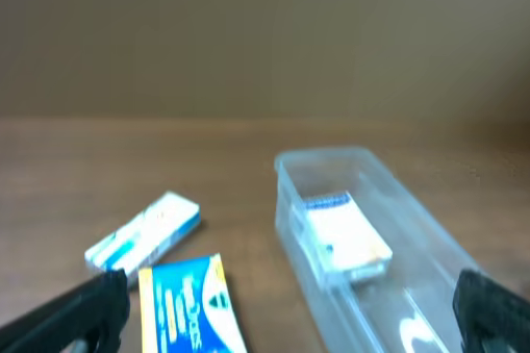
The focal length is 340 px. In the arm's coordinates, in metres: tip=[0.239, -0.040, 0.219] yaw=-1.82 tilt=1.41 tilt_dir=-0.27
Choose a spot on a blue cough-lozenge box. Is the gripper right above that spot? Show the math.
Blue cough-lozenge box: at (190, 321)
Spot straight below the gripper: below the image
Gap right in the image ≈ -0.060 m
Gap up in the image ≈ 0.100 m
Image right, in the arm's axes = (cos(yaw), sin(yaw)) = (cos(-1.82), sin(-1.82)) = (-0.247, -0.969)
Image up, in the arm's axes = (-sin(yaw), cos(yaw)) = (0.969, -0.247)
Move = gap right × image right + gap up × image up = -0.060 × (-0.247, -0.969) + 0.100 × (0.969, -0.247) = (0.112, 0.033) m
New position = tip + move = (0.239, -0.040) + (0.112, 0.033) = (0.351, -0.007) m
Distance to move = √(0.112² + 0.033²) = 0.117 m
Lined up (within 0.02 m)? 0.117 ≥ 0.02, so no
